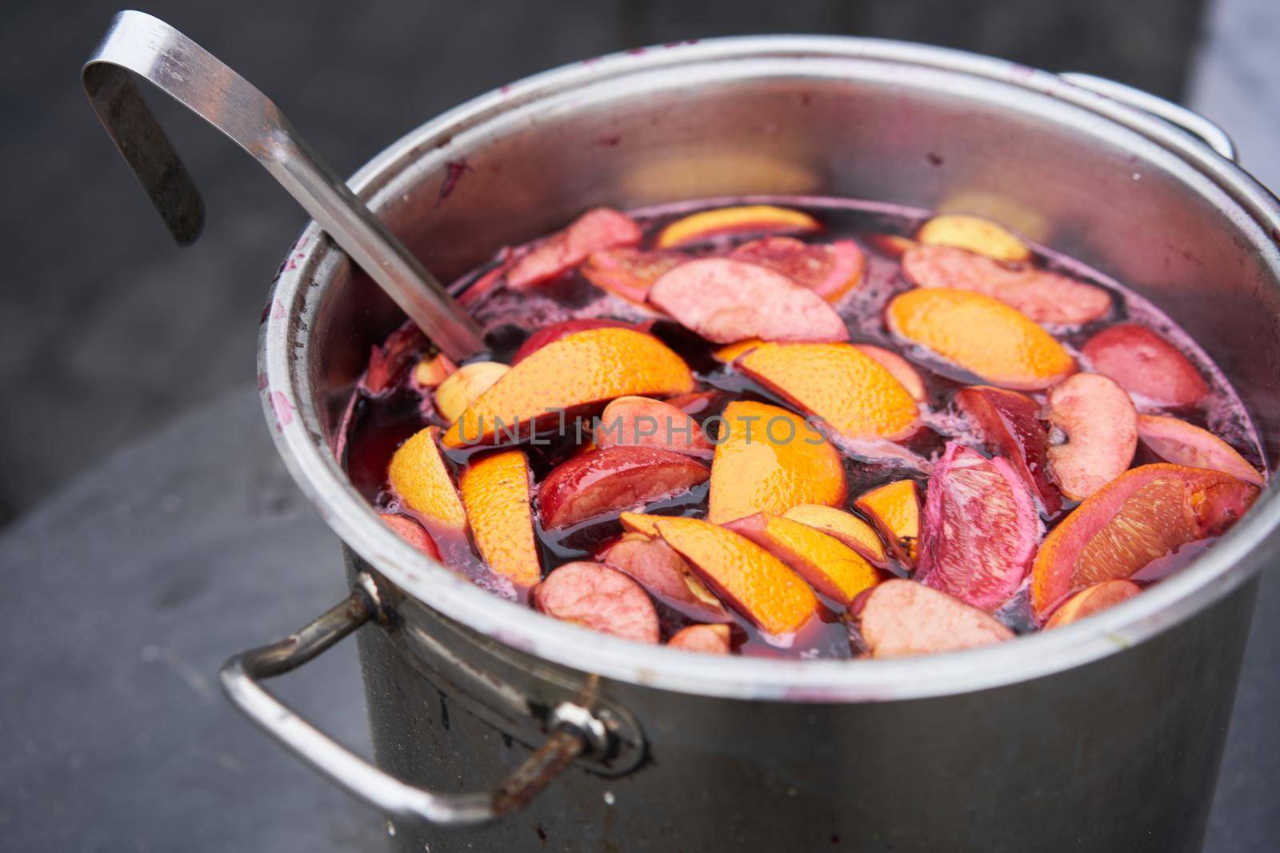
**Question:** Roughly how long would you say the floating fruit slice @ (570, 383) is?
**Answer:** 7.9 centimetres

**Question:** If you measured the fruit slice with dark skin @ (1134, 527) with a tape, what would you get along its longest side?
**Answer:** 7.2 centimetres

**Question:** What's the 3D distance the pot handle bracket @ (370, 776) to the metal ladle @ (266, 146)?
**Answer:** 20.9 centimetres

